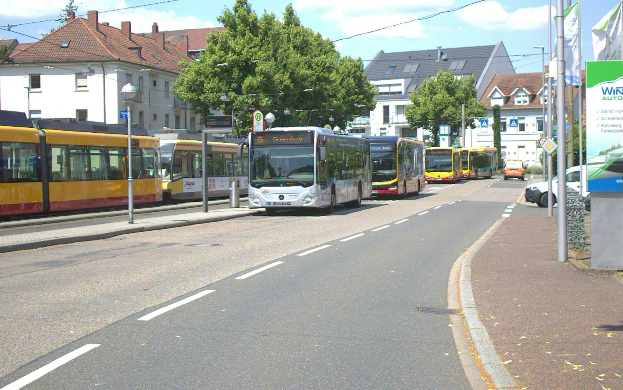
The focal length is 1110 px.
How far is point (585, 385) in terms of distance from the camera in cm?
795

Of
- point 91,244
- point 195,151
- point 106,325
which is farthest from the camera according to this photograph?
point 195,151

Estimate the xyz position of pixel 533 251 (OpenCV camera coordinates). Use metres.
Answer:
(4.23, 1.13, 21.01)

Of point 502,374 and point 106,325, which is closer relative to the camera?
point 502,374

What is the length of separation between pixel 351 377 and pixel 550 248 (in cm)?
1416

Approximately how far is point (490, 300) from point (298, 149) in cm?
2454

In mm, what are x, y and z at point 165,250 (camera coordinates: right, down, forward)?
(-2743, 1126, 21185)

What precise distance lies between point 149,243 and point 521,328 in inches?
525

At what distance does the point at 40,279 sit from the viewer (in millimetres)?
15421

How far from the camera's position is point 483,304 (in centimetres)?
1336

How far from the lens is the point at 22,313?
11.8 metres

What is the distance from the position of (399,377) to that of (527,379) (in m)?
0.96

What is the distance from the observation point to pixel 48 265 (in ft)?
59.3

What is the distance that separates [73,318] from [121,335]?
133 centimetres

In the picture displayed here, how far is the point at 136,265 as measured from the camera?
59.0 ft

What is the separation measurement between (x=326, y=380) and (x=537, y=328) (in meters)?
3.49

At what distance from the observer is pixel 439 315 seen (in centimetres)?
1270

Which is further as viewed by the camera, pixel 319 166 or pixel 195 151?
pixel 195 151

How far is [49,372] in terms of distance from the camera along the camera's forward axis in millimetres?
8532

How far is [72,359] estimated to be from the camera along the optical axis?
9.11 m

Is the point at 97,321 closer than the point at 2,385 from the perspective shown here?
No

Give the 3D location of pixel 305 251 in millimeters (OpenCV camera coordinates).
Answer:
(-74, 1146, 21239)

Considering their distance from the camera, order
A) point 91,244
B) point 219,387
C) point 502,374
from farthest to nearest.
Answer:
point 91,244
point 502,374
point 219,387
